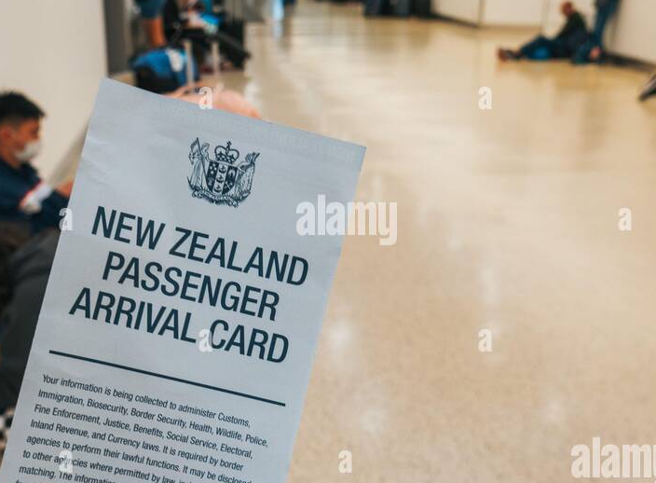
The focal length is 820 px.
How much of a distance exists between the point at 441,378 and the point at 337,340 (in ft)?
1.71

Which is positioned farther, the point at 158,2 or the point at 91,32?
the point at 158,2

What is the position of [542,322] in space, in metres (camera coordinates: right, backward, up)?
(0.96, -3.64, -0.36)

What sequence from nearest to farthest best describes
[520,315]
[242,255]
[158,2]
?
[242,255]
[520,315]
[158,2]

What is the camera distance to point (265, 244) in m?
0.92

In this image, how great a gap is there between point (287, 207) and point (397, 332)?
2699 millimetres

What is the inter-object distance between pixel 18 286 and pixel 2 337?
0.51 ft

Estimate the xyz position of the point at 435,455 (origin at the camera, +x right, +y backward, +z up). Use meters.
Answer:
(0.36, -2.68, -0.71)

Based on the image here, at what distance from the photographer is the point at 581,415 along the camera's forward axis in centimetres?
291

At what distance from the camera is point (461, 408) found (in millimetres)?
2964

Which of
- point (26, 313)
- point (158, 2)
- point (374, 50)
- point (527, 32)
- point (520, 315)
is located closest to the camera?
point (26, 313)

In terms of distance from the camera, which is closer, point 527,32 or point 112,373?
point 112,373

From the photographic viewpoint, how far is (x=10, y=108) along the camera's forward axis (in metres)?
3.47

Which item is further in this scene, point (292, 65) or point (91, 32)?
point (292, 65)

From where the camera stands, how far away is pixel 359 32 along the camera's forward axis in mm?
17745

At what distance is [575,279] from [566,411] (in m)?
1.33

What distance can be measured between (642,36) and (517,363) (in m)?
10.3

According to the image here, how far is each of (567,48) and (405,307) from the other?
35.3 feet

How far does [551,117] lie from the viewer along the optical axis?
8394 mm

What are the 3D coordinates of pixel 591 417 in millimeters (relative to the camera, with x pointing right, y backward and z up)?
(941, -2891, -628)

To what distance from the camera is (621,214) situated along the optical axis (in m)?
5.15

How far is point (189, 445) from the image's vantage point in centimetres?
95

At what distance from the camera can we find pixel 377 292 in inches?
157
